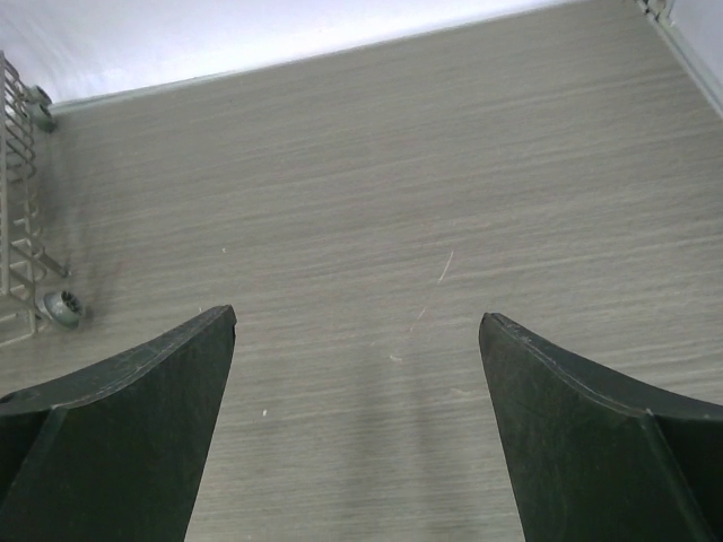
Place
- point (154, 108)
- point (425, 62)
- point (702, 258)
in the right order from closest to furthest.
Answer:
point (702, 258) → point (425, 62) → point (154, 108)

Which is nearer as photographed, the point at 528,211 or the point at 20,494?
the point at 20,494

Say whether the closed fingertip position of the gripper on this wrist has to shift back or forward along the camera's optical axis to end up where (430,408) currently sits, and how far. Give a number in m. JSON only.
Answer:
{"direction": "forward", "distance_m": 0.127}

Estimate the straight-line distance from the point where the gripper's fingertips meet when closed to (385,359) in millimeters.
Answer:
156

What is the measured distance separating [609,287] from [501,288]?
70 mm

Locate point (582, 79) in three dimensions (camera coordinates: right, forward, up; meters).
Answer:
(0.203, 0.406, 0.177)

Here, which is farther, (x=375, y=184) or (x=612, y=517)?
(x=375, y=184)

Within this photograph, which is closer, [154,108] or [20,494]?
[20,494]

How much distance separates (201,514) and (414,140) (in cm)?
33.5

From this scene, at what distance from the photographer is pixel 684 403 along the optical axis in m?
0.07

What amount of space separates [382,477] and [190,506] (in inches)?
6.60

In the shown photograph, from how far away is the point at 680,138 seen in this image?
0.35 meters

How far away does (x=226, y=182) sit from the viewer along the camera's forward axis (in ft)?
1.40

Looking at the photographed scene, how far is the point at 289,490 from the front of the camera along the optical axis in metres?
0.27

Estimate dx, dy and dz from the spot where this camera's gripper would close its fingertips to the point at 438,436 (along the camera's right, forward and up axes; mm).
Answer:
(48, 117, -82)

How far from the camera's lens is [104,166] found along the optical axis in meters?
0.48

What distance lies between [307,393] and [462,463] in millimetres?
108

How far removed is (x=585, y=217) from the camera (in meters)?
0.33

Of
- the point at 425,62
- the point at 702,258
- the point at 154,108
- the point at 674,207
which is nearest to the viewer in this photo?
the point at 702,258

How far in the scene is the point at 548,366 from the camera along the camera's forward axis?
0.315ft

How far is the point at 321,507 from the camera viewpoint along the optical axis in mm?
258

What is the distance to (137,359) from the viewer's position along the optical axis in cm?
9.7

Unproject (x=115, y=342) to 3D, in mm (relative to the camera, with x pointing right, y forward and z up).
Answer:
(-198, 352, -58)

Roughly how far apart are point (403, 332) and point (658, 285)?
0.17 metres

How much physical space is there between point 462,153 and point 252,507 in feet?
1.03

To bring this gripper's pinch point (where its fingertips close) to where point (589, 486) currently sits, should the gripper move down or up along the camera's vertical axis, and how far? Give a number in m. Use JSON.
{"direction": "down", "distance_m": 0.021}

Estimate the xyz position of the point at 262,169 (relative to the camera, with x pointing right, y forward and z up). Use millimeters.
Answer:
(-97, 425, 97)
